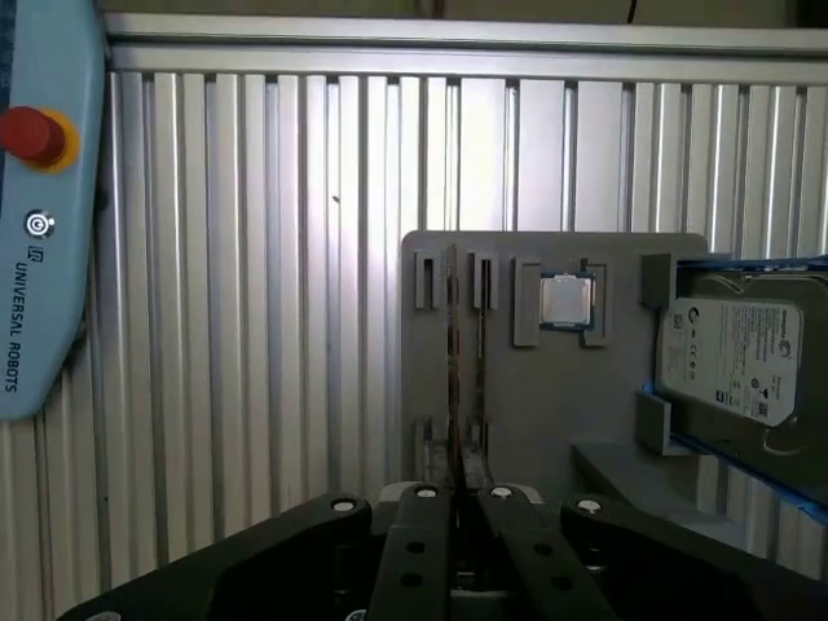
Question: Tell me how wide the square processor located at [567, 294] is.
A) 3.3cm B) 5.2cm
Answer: A

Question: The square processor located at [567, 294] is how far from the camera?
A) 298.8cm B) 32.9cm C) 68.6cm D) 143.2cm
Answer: B

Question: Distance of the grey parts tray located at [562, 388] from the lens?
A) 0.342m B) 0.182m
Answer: A

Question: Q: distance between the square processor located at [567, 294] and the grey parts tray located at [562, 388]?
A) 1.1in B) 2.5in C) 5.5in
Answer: B

